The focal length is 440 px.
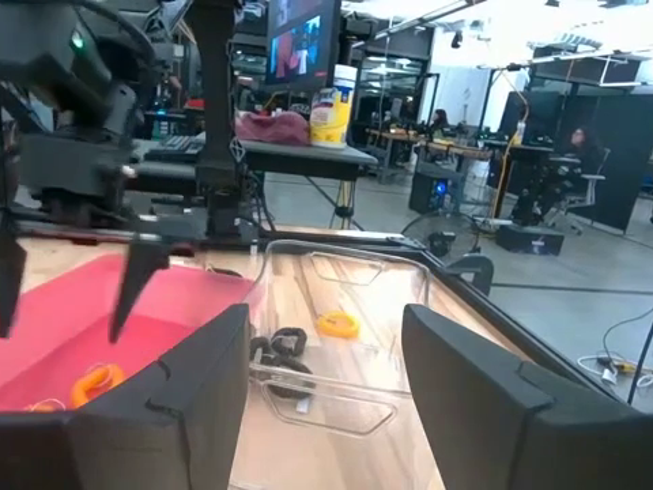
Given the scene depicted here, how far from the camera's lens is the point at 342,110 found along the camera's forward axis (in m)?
1.175

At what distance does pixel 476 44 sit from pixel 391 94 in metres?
1.093

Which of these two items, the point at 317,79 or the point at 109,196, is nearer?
the point at 109,196

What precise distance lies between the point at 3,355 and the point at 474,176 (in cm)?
472.1

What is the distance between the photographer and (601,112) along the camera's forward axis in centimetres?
436.4

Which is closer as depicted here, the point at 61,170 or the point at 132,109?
the point at 61,170

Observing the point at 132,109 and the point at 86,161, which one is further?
the point at 132,109

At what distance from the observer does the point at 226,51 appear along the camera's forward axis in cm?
59.4

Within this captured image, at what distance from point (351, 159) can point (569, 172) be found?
3861 millimetres

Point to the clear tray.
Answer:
[402, 291]

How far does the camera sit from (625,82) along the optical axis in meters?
4.957

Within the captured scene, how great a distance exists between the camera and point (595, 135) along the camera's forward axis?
14.497 ft

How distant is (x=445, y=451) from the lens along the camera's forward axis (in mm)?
86

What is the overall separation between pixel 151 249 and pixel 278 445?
0.181m

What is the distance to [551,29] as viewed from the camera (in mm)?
4976

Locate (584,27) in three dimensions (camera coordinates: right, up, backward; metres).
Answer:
(2.727, 2.307, -4.897)

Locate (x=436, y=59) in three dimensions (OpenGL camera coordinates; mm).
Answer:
(1299, 2224, -5388)

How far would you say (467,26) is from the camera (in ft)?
17.095
